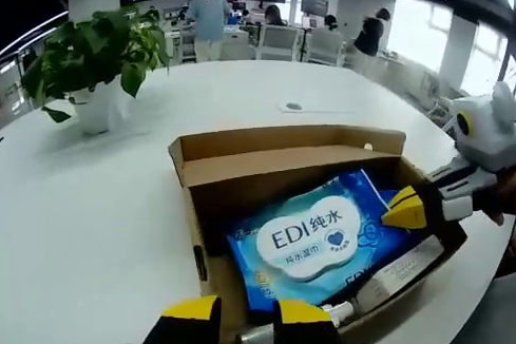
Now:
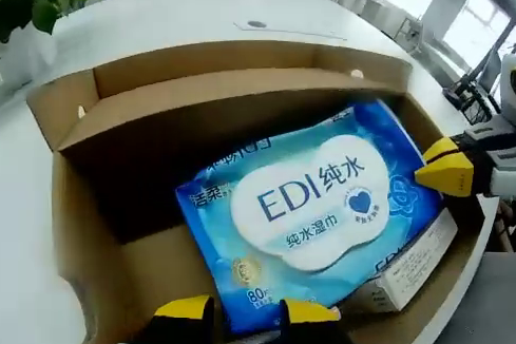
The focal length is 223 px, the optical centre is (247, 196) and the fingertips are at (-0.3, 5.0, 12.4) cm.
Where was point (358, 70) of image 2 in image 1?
[368, 143]
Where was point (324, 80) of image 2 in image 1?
[339, 155]
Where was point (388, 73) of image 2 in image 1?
[390, 144]
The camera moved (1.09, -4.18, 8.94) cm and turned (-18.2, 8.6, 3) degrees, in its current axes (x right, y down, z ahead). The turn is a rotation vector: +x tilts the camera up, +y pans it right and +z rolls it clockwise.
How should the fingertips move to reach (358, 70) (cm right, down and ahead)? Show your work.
Same point in image 1: (368, 143)
Lens distortion: too large to triangulate
Depth by eye ≈ 21.8 cm
Right of the camera ≈ 13.6 cm
Down from the camera ≈ -15.6 cm
Offset = (right, down, depth) − fingertips = (13.6, -15.6, 21.8) − (-0.3, 5.0, 12.4) = (13.9, -20.6, 9.4) cm
Is that point where the fingertips would close? no
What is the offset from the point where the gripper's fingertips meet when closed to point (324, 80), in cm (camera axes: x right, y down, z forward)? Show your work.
Same point in image 1: (339, 155)
Lens distortion: too large to triangulate
Depth by eye ≈ 15.3 cm
Right of the camera ≈ 6.1 cm
Down from the camera ≈ -9.2 cm
Offset = (right, down, depth) − fingertips = (6.1, -9.2, 15.3) − (-0.3, 5.0, 12.4) = (6.4, -14.2, 2.9) cm
Is that point where the fingertips would close? no
